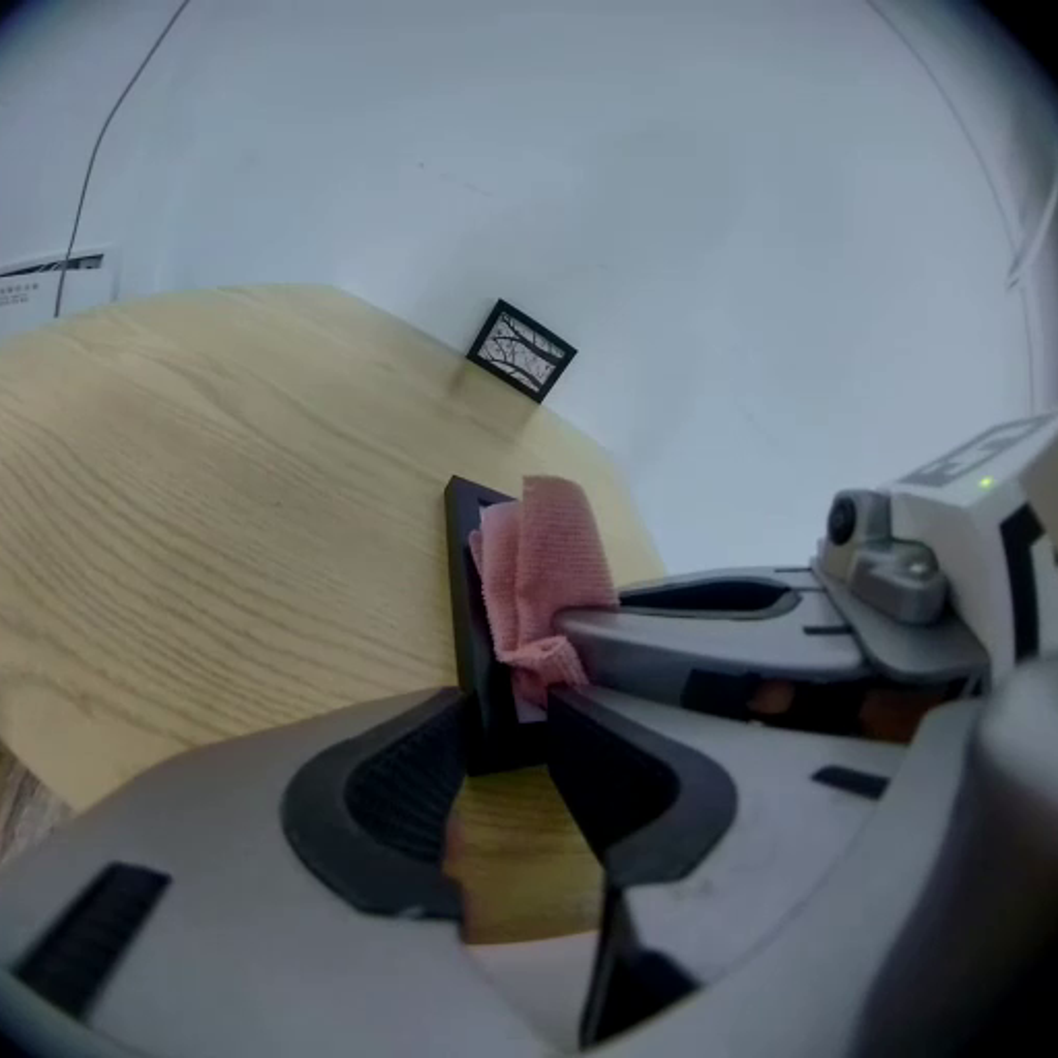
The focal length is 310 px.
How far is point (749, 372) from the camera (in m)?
0.429
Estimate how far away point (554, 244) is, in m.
0.363
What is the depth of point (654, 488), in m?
0.588
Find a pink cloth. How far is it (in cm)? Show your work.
Position in the image: (536, 552)
Opposite edges: (486, 606), (608, 569)
Size in the image = √((608 − 486)² + (606 − 569)²) = 127 px
True size ≈ 5.2 cm
Depth = focal length × true size / size in the image = 310 × 5.2 / 127 = 12.7 cm
